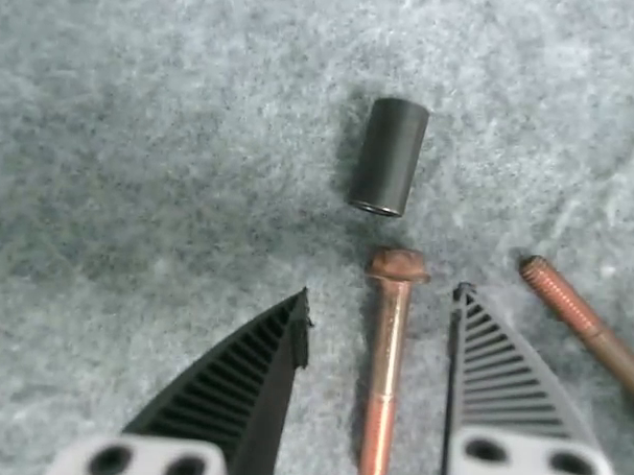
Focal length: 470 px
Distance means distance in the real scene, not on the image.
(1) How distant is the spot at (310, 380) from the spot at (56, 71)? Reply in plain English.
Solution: About 130 mm.
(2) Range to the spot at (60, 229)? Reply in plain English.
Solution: Somewhere near 152 mm.
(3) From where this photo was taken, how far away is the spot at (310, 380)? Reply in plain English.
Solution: It's roughly 152 mm from the lens.
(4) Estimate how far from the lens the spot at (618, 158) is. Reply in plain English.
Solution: That's 158 mm.
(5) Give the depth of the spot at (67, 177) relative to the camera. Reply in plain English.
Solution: 153 mm, roughly.
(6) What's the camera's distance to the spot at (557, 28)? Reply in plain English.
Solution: Roughly 160 mm from the viewpoint.
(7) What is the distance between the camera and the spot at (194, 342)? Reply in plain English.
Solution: It's about 151 mm away.
